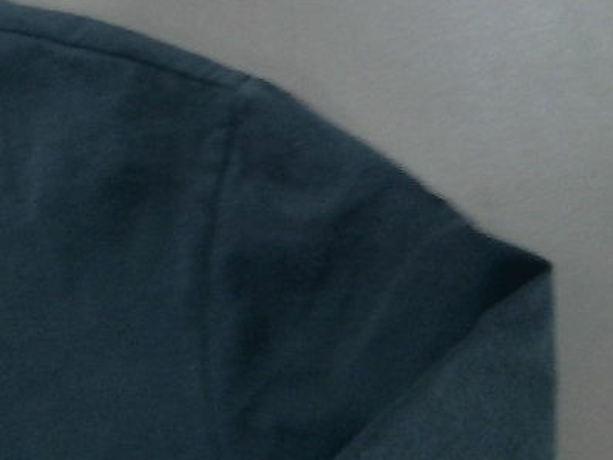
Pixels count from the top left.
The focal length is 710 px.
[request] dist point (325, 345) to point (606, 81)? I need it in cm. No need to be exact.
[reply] roughly 12 centimetres
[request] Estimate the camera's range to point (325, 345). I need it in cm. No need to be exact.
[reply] roughly 23 centimetres
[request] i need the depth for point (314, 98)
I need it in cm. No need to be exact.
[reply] roughly 25 centimetres
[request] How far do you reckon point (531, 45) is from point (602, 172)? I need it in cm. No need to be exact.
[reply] roughly 5 centimetres
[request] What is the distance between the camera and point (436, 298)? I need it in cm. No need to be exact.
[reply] roughly 23 centimetres
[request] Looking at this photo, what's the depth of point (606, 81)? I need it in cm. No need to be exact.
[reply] roughly 24 centimetres
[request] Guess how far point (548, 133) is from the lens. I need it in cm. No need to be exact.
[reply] roughly 24 centimetres
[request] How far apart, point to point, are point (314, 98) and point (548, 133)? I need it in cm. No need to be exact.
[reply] roughly 8 centimetres
